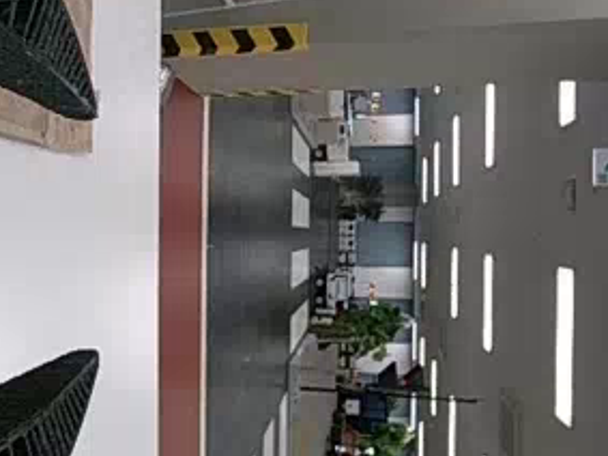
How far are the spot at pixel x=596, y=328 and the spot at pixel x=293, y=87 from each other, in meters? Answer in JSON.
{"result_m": 2.719}

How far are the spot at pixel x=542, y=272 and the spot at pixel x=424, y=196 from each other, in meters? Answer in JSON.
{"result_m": 8.453}

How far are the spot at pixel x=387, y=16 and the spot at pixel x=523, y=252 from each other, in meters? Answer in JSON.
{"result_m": 3.697}

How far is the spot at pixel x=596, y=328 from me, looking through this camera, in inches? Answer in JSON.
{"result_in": 133.8}

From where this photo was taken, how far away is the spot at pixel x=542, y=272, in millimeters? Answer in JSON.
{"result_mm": 4447}

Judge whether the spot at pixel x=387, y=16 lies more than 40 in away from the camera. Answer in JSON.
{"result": true}

